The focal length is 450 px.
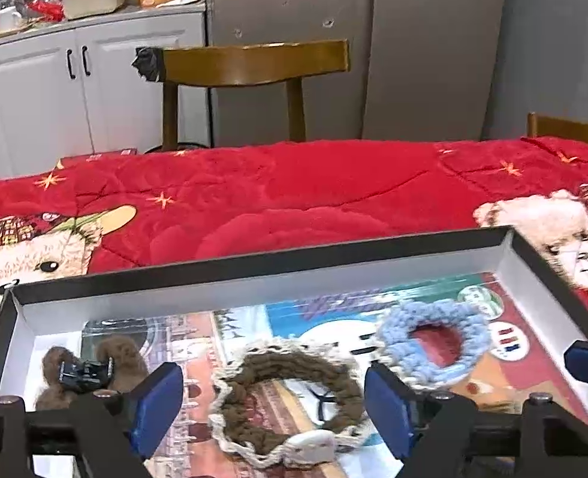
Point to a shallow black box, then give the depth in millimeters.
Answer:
(264,265), 249 millimeters

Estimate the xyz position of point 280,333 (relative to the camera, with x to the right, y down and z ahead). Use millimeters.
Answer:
(-7, 51, 240)

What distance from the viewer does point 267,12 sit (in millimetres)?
1115

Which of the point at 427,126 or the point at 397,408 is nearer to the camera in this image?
the point at 397,408

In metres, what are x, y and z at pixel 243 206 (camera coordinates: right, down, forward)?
(-0.041, -0.027, 0.360)

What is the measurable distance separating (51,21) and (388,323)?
65.88 inches

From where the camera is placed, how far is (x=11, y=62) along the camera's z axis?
1.284 metres

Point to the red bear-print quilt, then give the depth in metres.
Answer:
(275, 203), 0.363 metres

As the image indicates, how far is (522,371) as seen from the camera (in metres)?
0.222

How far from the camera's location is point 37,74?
1338 millimetres

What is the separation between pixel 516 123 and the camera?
4.422 feet

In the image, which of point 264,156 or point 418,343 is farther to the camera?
point 264,156

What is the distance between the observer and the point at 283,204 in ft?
1.191

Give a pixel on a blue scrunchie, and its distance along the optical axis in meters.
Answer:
(430, 334), 0.243 meters

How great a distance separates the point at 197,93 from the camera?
1.508 m

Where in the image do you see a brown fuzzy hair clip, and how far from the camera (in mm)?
[90,367], 180 mm

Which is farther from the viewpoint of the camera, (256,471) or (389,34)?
(389,34)

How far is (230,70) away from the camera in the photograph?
35.71 inches

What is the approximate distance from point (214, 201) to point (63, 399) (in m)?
0.226

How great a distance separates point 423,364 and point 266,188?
8.75 inches

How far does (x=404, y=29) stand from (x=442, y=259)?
115.3 cm
